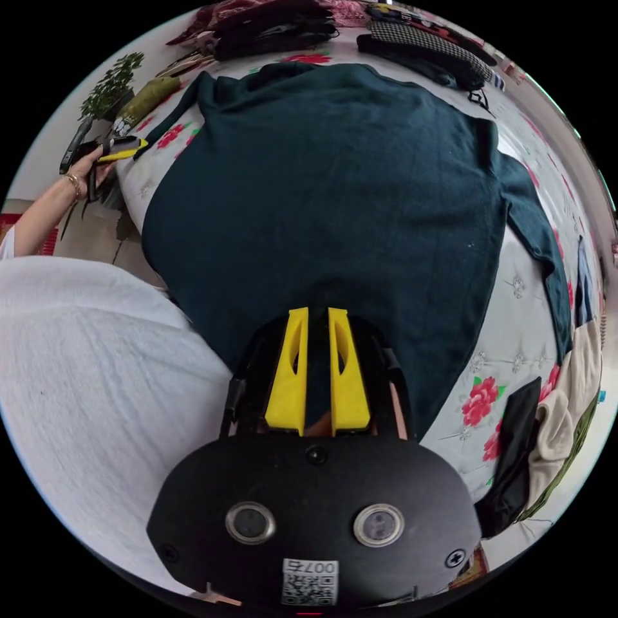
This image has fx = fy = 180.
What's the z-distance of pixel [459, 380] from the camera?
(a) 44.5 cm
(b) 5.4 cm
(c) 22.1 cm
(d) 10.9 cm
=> c
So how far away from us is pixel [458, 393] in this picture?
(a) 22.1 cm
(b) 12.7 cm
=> a
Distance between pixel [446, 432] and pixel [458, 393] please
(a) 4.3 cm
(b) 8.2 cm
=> b
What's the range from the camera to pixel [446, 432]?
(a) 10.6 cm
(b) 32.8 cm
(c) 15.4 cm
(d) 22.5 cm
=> d
